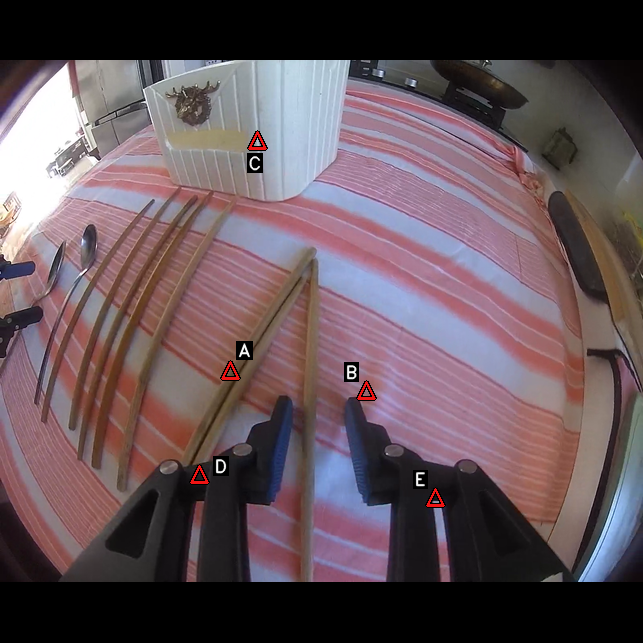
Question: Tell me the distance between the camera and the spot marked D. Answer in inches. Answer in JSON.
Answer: {"result_in": 2.7}

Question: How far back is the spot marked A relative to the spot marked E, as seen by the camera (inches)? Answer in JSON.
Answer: {"result_in": 2.6}

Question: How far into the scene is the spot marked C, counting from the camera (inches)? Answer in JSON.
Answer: {"result_in": 5.0}

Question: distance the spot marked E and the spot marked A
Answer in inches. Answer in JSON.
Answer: {"result_in": 4.6}

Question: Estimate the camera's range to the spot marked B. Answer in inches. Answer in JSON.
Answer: {"result_in": 5.2}

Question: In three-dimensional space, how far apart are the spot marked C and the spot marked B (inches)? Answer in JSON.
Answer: {"result_in": 7.0}

